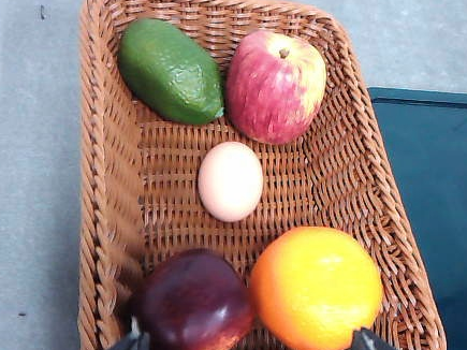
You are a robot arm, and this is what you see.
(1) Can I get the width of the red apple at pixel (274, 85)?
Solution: 69 millimetres.
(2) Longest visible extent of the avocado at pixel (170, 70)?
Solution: 85 millimetres.
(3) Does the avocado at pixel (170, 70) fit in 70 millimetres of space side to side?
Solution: Yes.
